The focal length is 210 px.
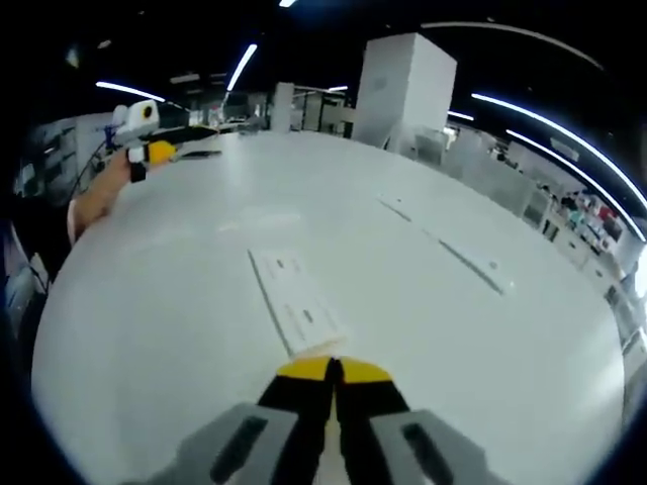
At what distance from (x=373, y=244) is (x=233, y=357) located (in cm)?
17.1

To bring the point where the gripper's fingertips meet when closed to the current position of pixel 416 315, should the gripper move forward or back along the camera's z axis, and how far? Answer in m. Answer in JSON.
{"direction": "forward", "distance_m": 0.020}

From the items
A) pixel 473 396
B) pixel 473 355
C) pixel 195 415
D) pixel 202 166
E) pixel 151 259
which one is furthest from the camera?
pixel 202 166

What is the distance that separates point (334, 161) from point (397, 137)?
2501mm

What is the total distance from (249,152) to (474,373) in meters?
0.76

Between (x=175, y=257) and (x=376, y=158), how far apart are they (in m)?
0.70

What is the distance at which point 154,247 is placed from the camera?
0.17 metres

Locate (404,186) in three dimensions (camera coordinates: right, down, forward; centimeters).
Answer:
(16.0, -15.4, 42.8)

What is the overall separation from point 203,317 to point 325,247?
5.01 inches

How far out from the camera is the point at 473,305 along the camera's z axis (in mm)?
160

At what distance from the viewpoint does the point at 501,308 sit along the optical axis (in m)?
0.16

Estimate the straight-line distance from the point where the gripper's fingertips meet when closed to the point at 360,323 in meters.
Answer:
0.02

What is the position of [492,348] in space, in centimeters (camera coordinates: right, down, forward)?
(13.0, 7.3, 12.2)

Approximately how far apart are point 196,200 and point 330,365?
0.31 meters

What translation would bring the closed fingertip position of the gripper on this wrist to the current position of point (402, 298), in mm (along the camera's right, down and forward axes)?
(46, -22, 34)

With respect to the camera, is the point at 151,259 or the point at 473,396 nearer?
the point at 473,396

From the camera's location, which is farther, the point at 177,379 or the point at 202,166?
the point at 202,166

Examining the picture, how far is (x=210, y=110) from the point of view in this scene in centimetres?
411.6

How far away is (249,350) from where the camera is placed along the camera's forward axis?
111 mm

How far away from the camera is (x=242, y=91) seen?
4.18m

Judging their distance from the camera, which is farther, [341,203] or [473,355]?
[341,203]

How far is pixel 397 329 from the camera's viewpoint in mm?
136

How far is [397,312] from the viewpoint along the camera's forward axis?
149 millimetres

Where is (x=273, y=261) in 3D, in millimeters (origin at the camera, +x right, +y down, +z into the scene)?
(-51, 4, 181)

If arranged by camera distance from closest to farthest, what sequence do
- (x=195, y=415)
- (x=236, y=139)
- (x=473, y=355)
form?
(x=195, y=415) < (x=473, y=355) < (x=236, y=139)

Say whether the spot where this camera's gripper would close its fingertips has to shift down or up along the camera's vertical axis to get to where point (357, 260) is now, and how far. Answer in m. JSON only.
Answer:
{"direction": "up", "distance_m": 0.052}

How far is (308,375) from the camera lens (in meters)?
0.08
